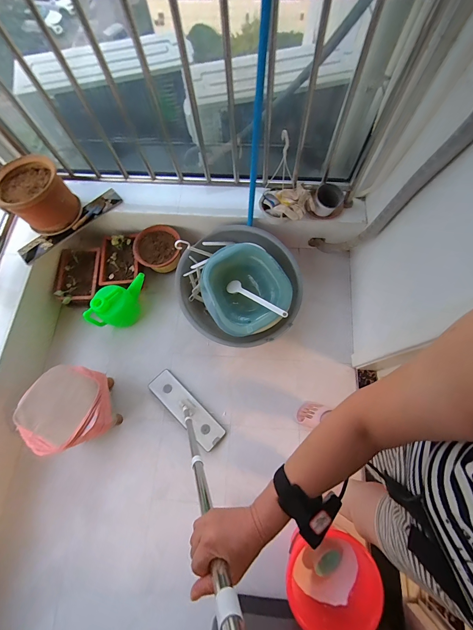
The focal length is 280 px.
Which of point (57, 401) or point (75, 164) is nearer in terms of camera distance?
point (57, 401)

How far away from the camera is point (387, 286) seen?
3.258ft

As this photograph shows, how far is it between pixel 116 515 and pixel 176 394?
22.76 inches

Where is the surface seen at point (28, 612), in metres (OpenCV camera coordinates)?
(-0.807, 1.153, 1.121)

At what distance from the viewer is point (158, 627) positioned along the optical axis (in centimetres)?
109.6

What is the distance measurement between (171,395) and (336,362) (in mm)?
757

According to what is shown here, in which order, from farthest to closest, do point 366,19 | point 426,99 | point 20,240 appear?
point 20,240, point 366,19, point 426,99

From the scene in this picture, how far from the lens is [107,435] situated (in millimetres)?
1246

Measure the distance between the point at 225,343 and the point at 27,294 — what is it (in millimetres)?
898

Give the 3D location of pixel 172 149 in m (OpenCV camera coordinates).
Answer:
(-0.284, -0.744, 1.229)

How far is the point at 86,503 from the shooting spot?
1237 mm

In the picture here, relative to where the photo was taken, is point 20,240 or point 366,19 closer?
point 366,19

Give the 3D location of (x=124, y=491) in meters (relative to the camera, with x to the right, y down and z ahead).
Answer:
(-0.490, 0.776, 1.246)

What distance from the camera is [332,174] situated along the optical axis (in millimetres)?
1392

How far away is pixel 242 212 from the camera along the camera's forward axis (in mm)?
1352

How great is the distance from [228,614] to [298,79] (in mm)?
1458

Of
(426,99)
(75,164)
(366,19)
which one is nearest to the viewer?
(426,99)

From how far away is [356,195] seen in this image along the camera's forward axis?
1206 mm

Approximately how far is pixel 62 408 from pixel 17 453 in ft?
1.23

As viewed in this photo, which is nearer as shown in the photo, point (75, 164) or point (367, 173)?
point (367, 173)

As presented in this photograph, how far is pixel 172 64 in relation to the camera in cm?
134.1

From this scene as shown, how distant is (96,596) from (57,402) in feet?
2.70

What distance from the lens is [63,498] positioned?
4.046 feet
